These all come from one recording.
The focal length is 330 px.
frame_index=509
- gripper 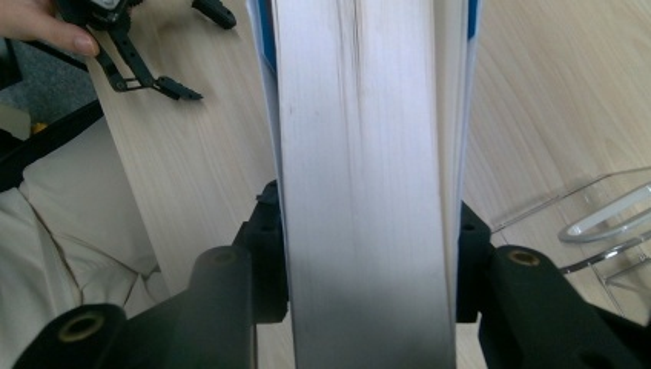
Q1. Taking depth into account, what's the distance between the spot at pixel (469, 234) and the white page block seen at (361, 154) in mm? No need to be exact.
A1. approx. 32 millimeters

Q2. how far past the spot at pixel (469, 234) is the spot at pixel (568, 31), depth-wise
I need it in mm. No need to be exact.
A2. approx. 229 millimeters

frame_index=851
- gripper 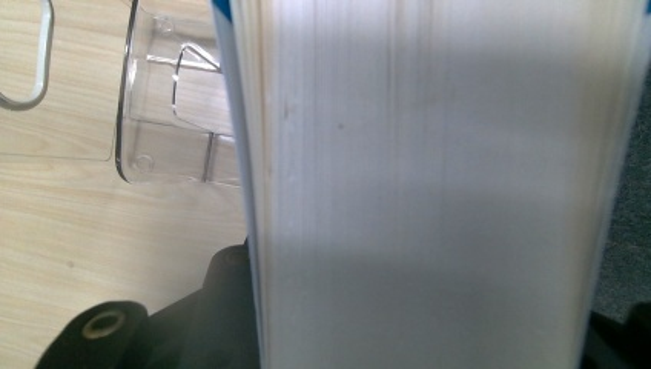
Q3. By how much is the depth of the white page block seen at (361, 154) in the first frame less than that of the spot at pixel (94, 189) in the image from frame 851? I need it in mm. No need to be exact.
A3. 240 millimeters

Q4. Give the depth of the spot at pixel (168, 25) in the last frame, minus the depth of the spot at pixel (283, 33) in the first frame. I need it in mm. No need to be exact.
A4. 226 millimeters

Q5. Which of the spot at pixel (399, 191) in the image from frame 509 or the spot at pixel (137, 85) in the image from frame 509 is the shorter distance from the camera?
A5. the spot at pixel (399, 191) in the image from frame 509

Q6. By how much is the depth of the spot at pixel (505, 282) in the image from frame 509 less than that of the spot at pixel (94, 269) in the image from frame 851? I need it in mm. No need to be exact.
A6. 250 millimeters

